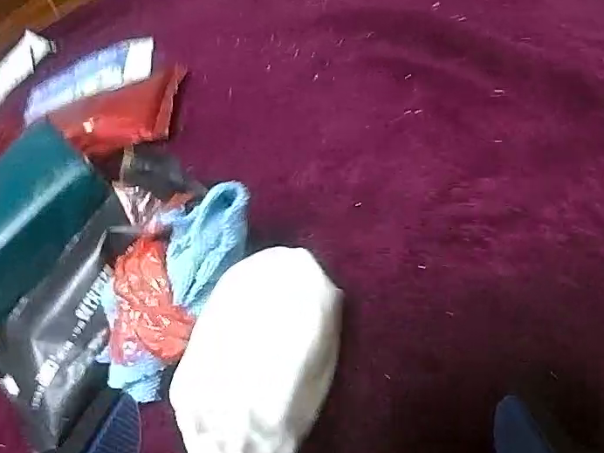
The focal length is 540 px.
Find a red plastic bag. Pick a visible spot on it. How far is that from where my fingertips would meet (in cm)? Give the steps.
Where the fingertips would meet: at (323, 396), depth ≈ 12.9 cm
Red plastic bag: at (153, 325), depth ≈ 17.3 cm
Forward = object depth - fingertip depth = 17.3 - 12.9 = 4.4 cm
Right of the fingertips ≈ -5.7 cm
Down from the fingertips ≈ -1.1 cm
Straight-line distance = sqrt(forward^2 + right^2 + down^2) = sqrt(4.4^2 + (-5.7)^2 + (-1.1)^2) = 7.3 cm
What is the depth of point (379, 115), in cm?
25.1
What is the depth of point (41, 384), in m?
0.184
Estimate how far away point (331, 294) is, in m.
0.159
